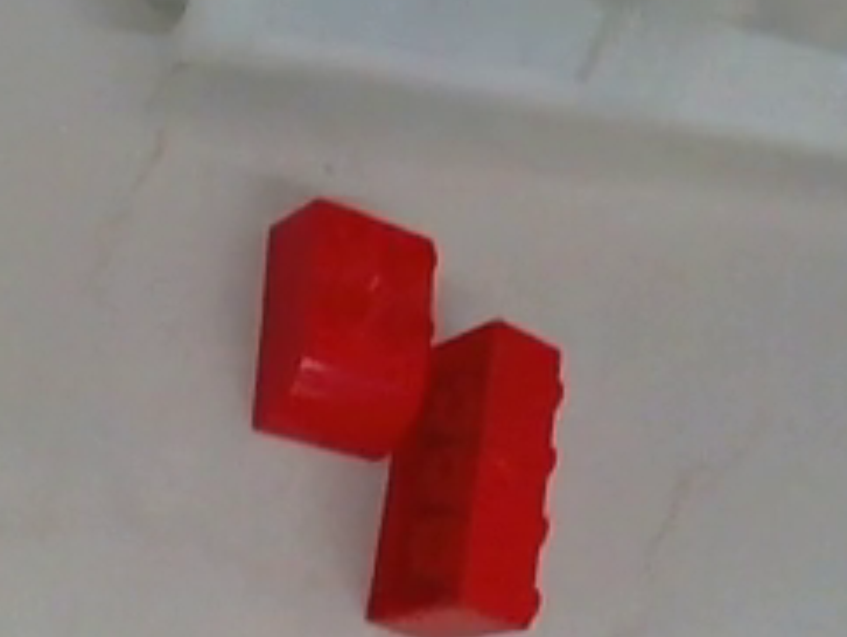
Query: Can the hand, opened 81 millimetres, get around the red lego at <348, 278>?
Result: Yes.
Query: how long the red lego at <348, 278> is? Reply in plain English.
Result: Physically, the red lego at <348, 278> is about 51 millimetres in length.
